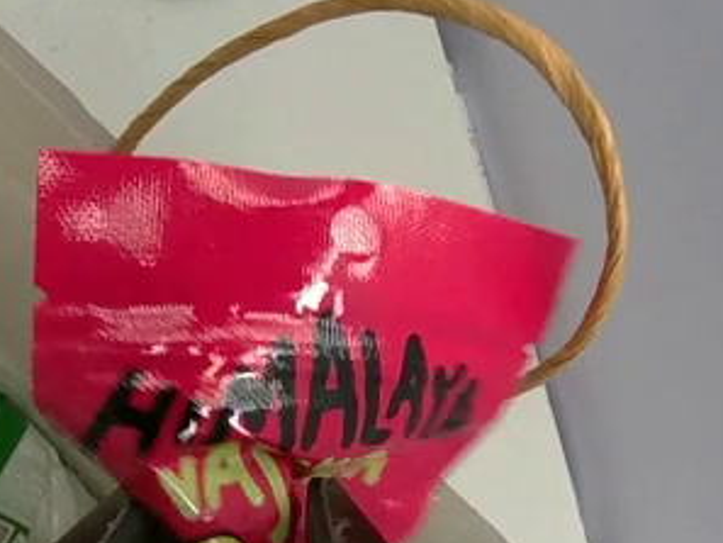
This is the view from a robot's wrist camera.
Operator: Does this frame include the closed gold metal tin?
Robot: No
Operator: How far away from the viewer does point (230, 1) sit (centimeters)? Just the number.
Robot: 56.5
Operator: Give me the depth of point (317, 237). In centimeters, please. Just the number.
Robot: 12.4
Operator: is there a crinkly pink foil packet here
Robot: Yes
